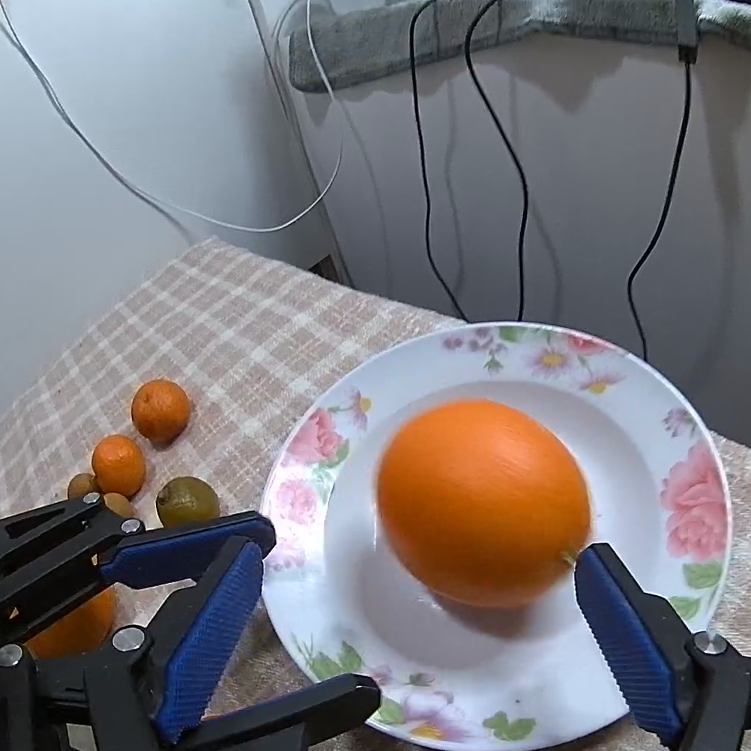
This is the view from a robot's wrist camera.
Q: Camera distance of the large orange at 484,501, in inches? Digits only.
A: 4.6
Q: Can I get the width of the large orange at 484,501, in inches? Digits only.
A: 2.5
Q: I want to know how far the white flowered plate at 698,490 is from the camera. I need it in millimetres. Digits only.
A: 146
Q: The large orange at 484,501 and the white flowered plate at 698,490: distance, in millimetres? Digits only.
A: 92
